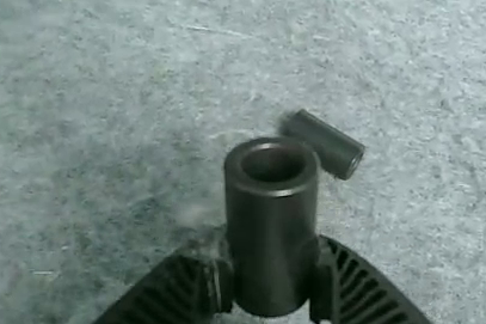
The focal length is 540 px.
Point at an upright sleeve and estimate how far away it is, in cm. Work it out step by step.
Position in the image: (270, 202)
Endpoints: (226, 226), (315, 226)
Apparent size = 315 - 226 = 89 px
Actual size ≈ 1.7 cm
Distance = focal length · actual size / apparent size = 540 · 1.7 / 89 = 10.3 cm
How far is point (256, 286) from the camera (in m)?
0.106
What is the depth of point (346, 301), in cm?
10.1
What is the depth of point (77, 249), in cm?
20.2
